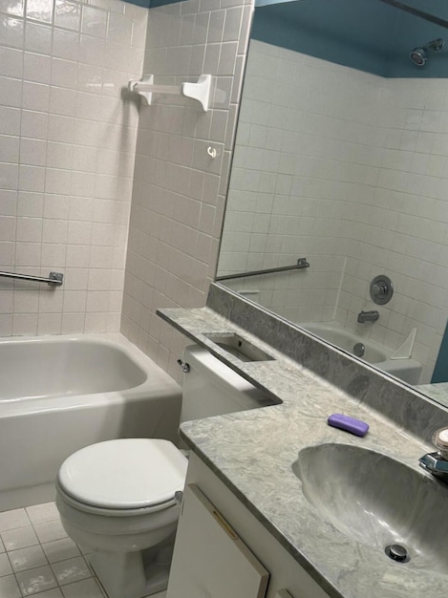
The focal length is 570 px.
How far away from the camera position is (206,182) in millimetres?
2236

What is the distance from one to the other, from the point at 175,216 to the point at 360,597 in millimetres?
1896

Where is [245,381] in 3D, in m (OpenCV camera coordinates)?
(0.07, 0.24, 1.66)

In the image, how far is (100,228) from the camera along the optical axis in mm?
2845

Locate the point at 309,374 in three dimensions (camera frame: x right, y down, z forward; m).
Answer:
(0.25, 0.23, 1.66)

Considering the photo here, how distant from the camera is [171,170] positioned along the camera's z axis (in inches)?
98.3

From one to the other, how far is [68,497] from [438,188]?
1303 millimetres

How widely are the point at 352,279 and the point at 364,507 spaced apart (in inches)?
27.4

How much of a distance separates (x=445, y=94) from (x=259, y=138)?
30.8 inches

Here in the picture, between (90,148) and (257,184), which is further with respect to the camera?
(90,148)

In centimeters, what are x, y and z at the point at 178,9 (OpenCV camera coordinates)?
(-19, -120, 243)

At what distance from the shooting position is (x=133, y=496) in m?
1.60

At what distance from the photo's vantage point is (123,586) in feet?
5.92

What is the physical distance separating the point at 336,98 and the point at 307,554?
1.39 metres

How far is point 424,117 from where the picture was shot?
56.8 inches

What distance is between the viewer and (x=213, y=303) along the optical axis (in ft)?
7.17

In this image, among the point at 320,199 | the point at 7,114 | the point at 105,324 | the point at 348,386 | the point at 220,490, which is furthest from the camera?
the point at 105,324

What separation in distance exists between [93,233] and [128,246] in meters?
0.19

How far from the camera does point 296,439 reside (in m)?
1.23

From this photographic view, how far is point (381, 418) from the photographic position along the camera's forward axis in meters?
1.42

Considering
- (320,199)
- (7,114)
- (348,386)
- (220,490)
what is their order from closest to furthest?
1. (220,490)
2. (348,386)
3. (320,199)
4. (7,114)

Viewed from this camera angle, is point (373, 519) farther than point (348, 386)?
No

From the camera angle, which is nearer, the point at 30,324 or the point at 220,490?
the point at 220,490
